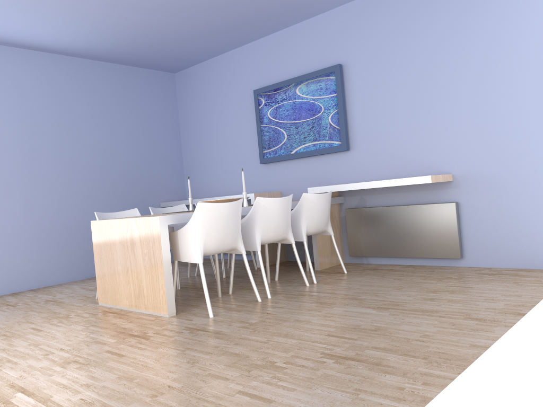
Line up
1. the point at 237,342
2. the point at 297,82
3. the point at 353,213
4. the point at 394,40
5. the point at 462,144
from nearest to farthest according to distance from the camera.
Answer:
the point at 237,342 < the point at 462,144 < the point at 394,40 < the point at 353,213 < the point at 297,82

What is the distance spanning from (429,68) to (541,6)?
96 cm

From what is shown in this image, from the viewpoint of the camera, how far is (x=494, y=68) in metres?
3.94

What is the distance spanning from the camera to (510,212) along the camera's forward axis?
3938 millimetres

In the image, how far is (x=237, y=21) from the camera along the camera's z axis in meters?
5.08

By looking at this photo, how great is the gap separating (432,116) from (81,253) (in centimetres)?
423

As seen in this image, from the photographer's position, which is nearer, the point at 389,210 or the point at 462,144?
the point at 462,144

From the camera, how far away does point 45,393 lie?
82.6 inches

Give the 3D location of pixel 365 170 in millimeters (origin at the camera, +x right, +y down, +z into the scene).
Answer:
(967, -341, 4833)

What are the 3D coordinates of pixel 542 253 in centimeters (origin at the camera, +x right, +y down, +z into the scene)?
(219, 40, 380)

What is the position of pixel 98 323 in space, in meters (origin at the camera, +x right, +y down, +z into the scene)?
(-1.23, 0.85, 3.34)

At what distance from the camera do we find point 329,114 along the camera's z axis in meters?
5.00

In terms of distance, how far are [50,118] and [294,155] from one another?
2.86 metres

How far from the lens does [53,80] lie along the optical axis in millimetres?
5524

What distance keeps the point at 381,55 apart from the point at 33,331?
385 cm

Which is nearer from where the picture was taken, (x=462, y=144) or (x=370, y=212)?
(x=462, y=144)

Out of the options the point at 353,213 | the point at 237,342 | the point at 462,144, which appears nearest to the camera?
the point at 237,342

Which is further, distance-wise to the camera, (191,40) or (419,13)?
(191,40)

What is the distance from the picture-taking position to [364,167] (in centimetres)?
484

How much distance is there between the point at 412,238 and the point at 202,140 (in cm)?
332

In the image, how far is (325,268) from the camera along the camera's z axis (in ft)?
15.8

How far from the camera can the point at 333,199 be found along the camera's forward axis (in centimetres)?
490

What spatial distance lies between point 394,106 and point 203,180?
3.00 m
